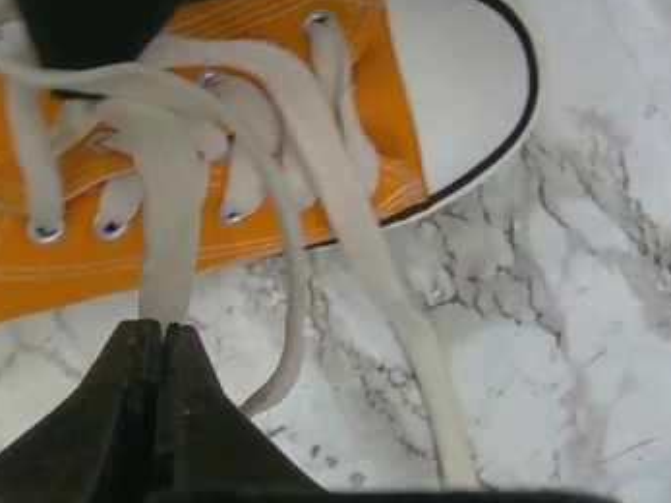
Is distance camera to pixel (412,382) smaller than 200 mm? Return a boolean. False
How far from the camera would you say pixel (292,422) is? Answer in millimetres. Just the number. 296
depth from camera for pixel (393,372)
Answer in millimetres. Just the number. 301
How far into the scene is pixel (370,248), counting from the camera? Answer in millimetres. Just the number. 237
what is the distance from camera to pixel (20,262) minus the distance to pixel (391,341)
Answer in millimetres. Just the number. -94
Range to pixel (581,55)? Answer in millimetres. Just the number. 292
